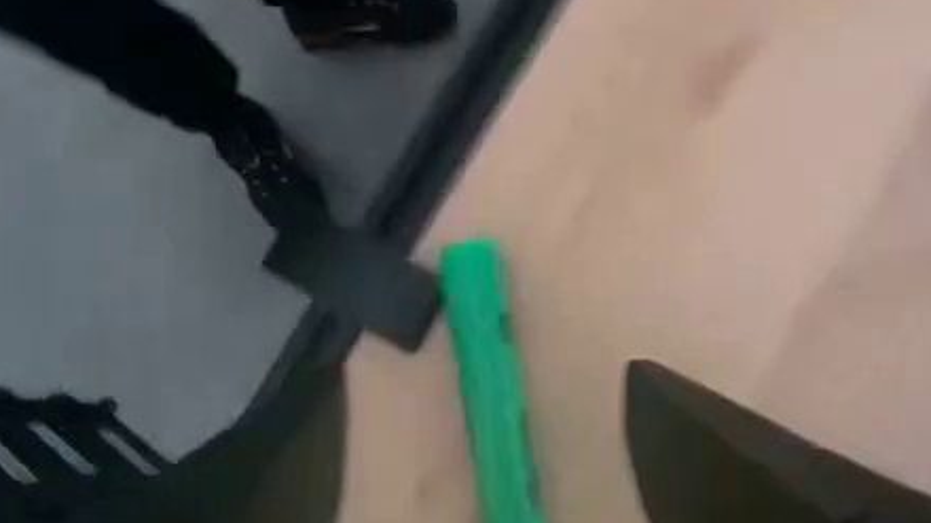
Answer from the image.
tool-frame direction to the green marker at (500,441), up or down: down
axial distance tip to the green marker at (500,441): 6.0 cm
